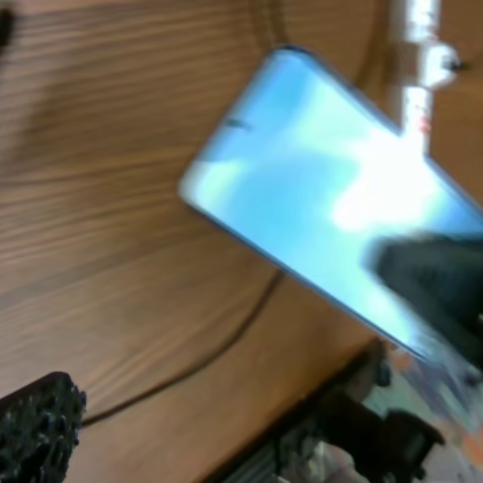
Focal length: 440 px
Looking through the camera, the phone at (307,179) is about 7.0 inches away.
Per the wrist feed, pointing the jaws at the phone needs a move up.
